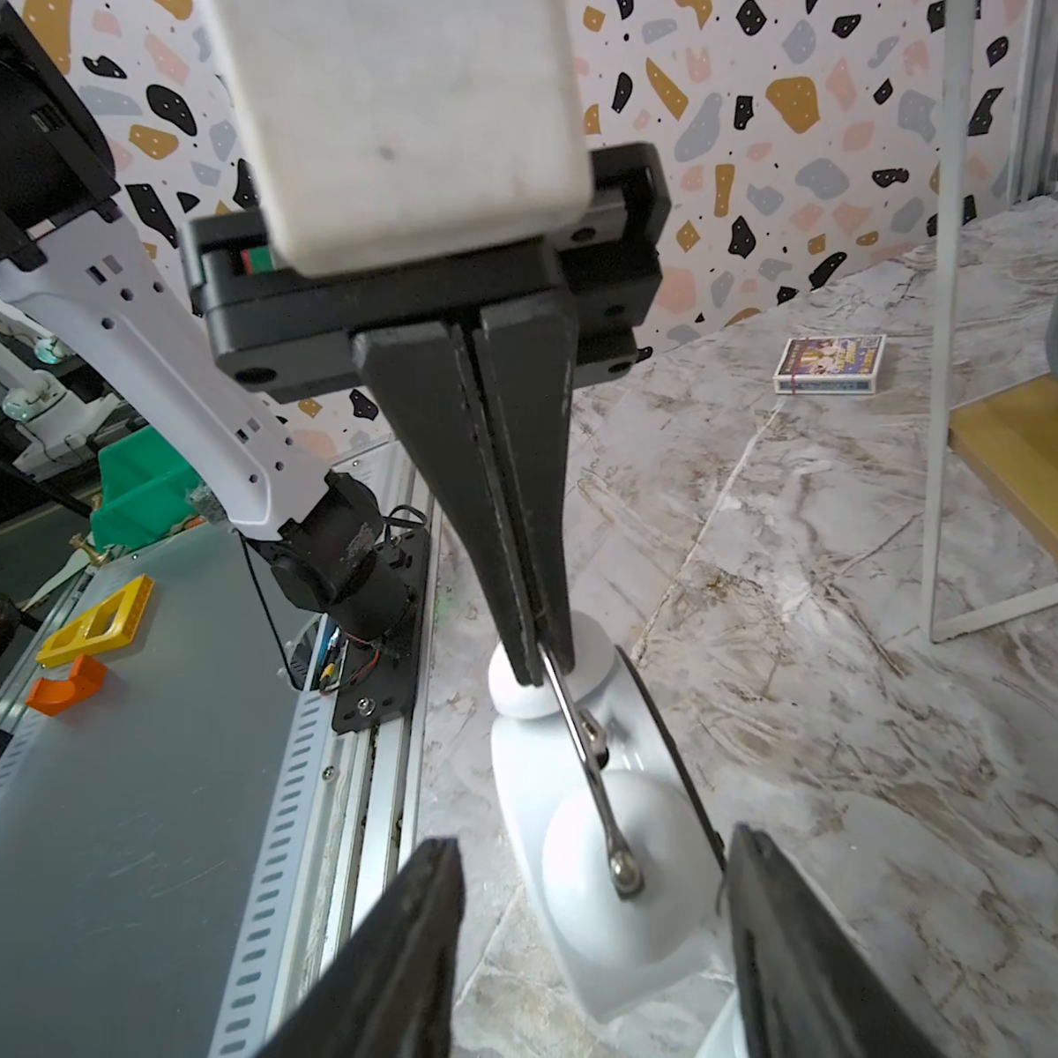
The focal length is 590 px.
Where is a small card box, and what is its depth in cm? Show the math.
Location: (827, 366)
Endpoints: (778, 365), (879, 365)
Apparent size = 879 − 778 = 101 px
Actual size ≈ 8.8 cm
Distance from the camera = focal length × actual size ÷ apparent size = 590 × 8.8 ÷ 101 = 51.4 cm
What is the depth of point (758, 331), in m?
0.653
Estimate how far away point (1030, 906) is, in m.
0.274
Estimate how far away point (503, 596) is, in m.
0.131
